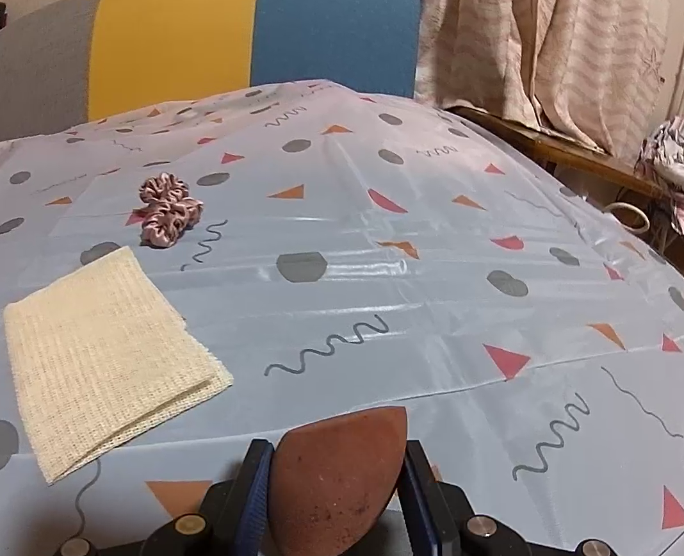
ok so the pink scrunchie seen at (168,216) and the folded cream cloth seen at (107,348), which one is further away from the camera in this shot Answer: The pink scrunchie
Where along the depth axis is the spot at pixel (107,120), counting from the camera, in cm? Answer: 71.6 centimeters
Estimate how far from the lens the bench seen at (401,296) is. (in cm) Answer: 22.7 centimeters
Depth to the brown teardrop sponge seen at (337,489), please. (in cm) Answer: 8.9 centimeters
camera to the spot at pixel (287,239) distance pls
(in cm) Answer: 26.5 centimeters
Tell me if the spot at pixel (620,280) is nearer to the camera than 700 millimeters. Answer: Yep
